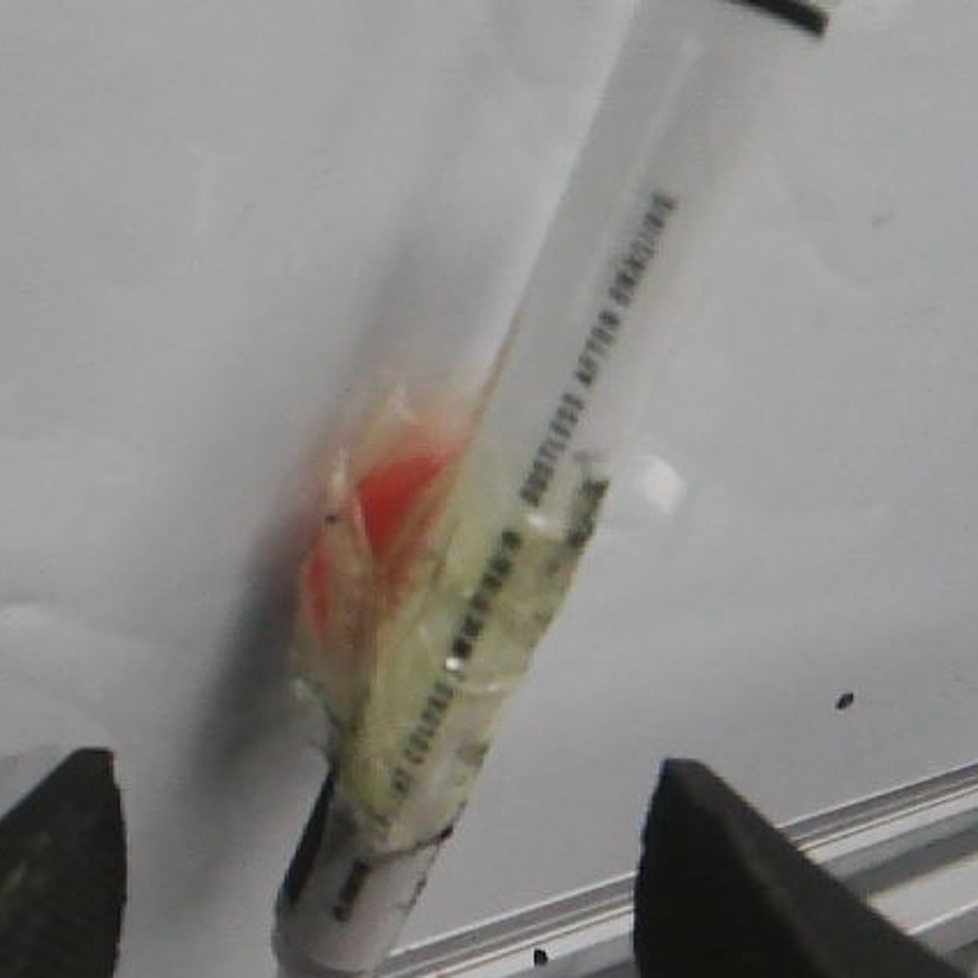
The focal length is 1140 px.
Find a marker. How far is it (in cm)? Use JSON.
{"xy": [461, 519], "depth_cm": 11.1}
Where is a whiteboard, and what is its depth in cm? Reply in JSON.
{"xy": [33, 287], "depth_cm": 9.5}
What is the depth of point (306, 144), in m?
0.100
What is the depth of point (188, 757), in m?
0.133
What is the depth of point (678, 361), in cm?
14.1
